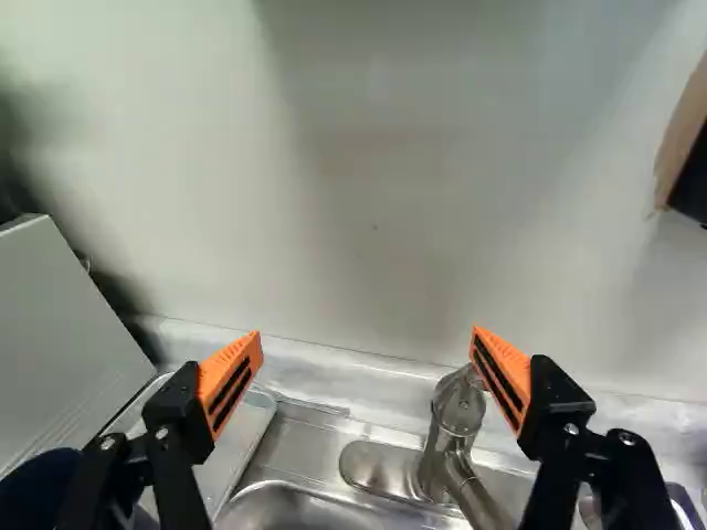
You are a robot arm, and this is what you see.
Q: What's the depth of the tray at (246, 430) in this frame?
A) 613 millimetres
B) 402 millimetres
A: B)
Q: What's the depth of the surface at (537, 449) in this frame?
A) 54 millimetres
B) 105 millimetres
C) 28 millimetres
D) 203 millimetres
A: B)
Q: What's the depth of the tap at (457, 412) in this frame?
A) 433 millimetres
B) 71 millimetres
C) 237 millimetres
D) 130 millimetres
A: C)
Q: What's the depth of the surface at (306, 456) in this frame?
A) 373 millimetres
B) 178 millimetres
C) 85 millimetres
D) 784 millimetres
A: A)
